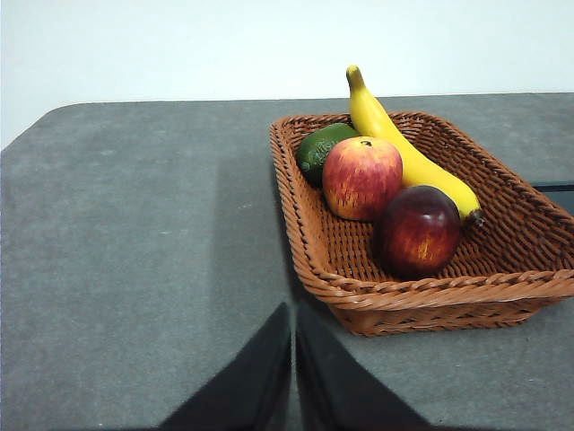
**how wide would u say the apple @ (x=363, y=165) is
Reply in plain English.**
The apple @ (x=363, y=165): about 6.7 centimetres.

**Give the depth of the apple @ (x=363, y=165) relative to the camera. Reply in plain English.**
That's 33.2 centimetres.

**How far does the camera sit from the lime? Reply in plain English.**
Close to 39.9 centimetres.

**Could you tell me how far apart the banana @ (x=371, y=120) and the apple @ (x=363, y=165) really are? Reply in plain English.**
10.1 centimetres or so.

